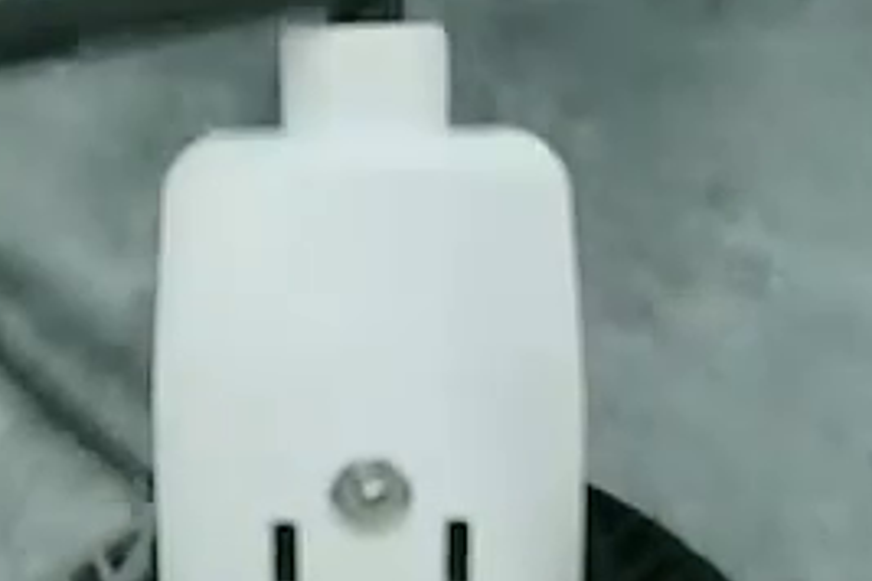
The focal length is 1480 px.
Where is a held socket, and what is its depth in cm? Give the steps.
Position in the image: (367, 360)
Edge pixels: (155, 428), (582, 419)
Span in the image = sqrt((582 - 155)^2 + (428 - 419)^2) = 427 px
Physical span: about 3.1 cm
Depth = focal length * physical span / span in the image = 1480 * 3.1 / 427 = 10.7 cm
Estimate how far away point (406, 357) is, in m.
0.11
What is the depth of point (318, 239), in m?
0.11
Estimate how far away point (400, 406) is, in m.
0.11
